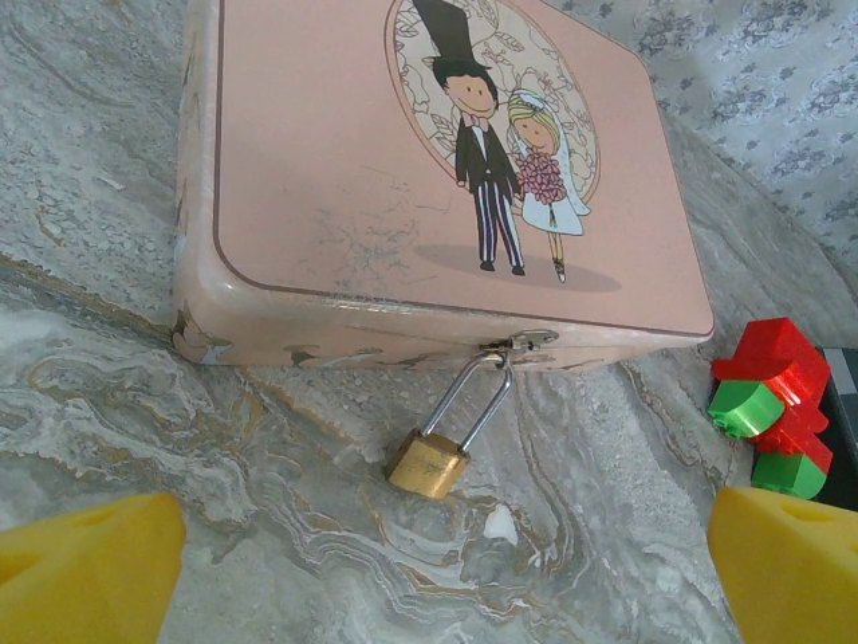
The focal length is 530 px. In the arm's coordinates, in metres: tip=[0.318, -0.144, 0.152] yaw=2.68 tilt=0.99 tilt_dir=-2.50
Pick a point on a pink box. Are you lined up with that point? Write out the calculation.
Pink box: pixel (402, 175)
Spot straight below the gripper: (236, 531)
Offset right in the picture ~ 0.016 m
Offset up in the picture ~ 0.114 m
Picture right, in the arm's axes = (cos(yaw), sin(yaw)) = (cos(2.68), sin(2.68)) = (-0.895, 0.445)
Picture up, in the arm's axes = (-sin(yaw), cos(yaw)) = (-0.445, -0.895)
Move = offset right * picture right + offset up * picture up = 0.016 * (-0.895, 0.445) + 0.114 * (-0.445, -0.895) = (-0.065, -0.095) m
Goal = tip + move = (0.318, -0.144) + (-0.065, -0.095) = (0.253, -0.239) m
Distance to move = sqrt((-0.065)**2 + (-0.095)**2) = 0.115 m
Lined up (within 0.02 m)? 0.115 >= 0.02, so no
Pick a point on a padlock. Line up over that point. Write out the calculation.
Padlock: pixel (429, 464)
Spot straight below the gripper: (236, 531)
Offset right in the picture ~ 0.072 m
Offset up in the picture ~ 0.028 m
Picture right, in the arm's axes = (cos(yaw), sin(yaw)) = (cos(2.68), sin(2.68)) = (-0.895, 0.445)
Picture up, in the arm's axes = (-sin(yaw), cos(yaw)) = (-0.445, -0.895)
Move = offset right * picture right + offset up * picture up = 0.072 * (-0.895, 0.445) + 0.028 * (-0.445, -0.895) = (-0.077, 0.007) m
Goal = tip + move = (0.318, -0.144) + (-0.077, 0.007) = (0.241, -0.137) m
Distance to move = sqrt((-0.077)**2 + 0.007**2) = 0.077 m
Lined up before moving (within 0.02 m)? 0.077 >= 0.02, so no
